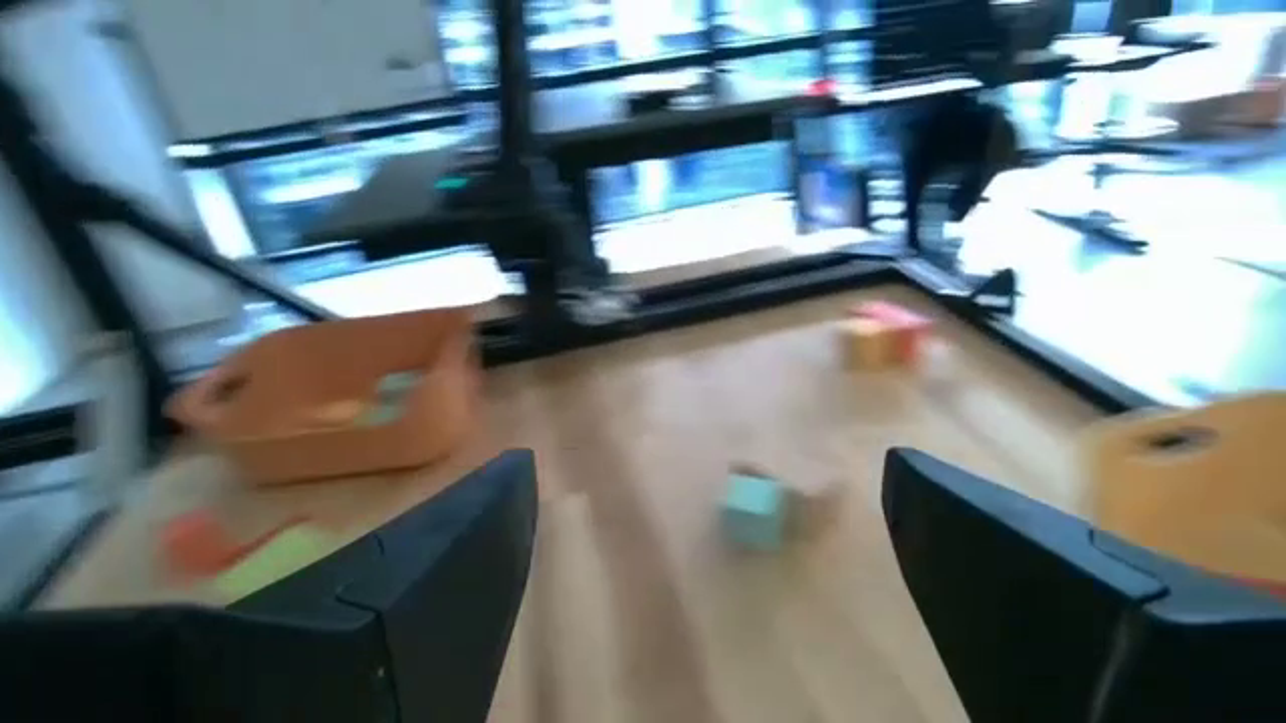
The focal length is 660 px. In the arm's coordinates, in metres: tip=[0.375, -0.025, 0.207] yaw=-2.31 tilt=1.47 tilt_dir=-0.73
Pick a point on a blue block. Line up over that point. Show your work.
Blue block: pixel (752, 499)
Going straight down, the gripper lands: below the image
Gap right in the image ~ 0.024 m
Gap up in the image ~ 0.215 m
Image right, in the arm's axes = (cos(yaw), sin(yaw)) = (cos(-2.31), sin(-2.31)) = (-0.674, -0.739)
Image up, in the arm's axes = (-sin(yaw), cos(yaw)) = (0.739, -0.674)
Move = gap right * image right + gap up * image up = 0.024 * (-0.674, -0.739) + 0.215 * (0.739, -0.674) = (0.143, -0.163) m
Goal = tip + move = (0.375, -0.025) + (0.143, -0.163) = (0.518, -0.188) m
Distance to move = sqrt(0.143**2 + (-0.163)**2) = 0.217 m
Lined up to begin with (within 0.02 m)? 0.217 >= 0.02, so no
